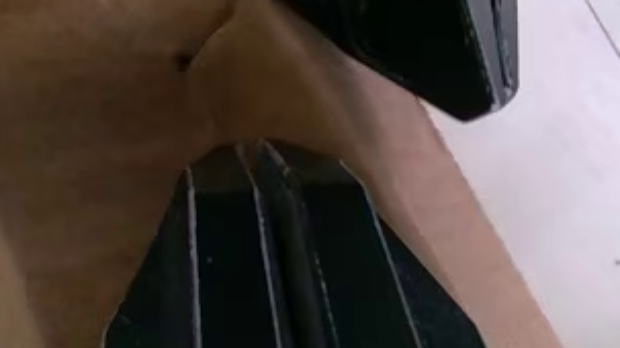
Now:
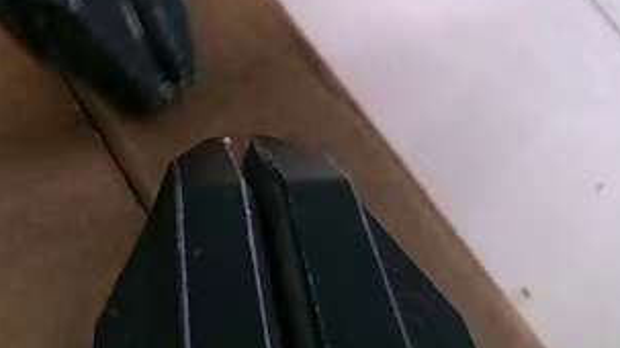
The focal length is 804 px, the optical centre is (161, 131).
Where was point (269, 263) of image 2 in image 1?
on the gripper
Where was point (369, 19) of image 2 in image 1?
hidden
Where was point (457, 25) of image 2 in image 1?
hidden
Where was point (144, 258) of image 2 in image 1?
on the gripper
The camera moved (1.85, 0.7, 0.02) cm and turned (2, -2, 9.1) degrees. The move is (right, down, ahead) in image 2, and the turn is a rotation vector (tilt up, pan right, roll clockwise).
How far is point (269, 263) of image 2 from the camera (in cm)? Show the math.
Same point in image 1: it moves with the camera, so can't triangulate
Depth by eye ≈ 7.9 cm
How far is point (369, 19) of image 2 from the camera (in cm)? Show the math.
Same point in image 1: hidden, so can't triangulate
Depth by eye ≈ 21.2 cm
